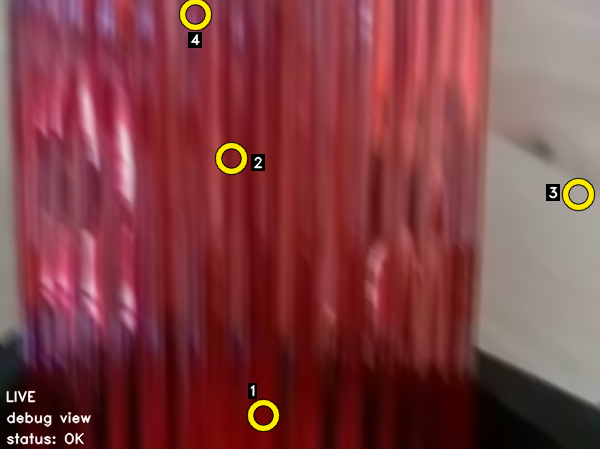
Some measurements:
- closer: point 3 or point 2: point 2
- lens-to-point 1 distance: 68 millimetres
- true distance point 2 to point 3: 61 millimetres
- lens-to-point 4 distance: 65 millimetres
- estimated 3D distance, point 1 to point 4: 37 millimetres
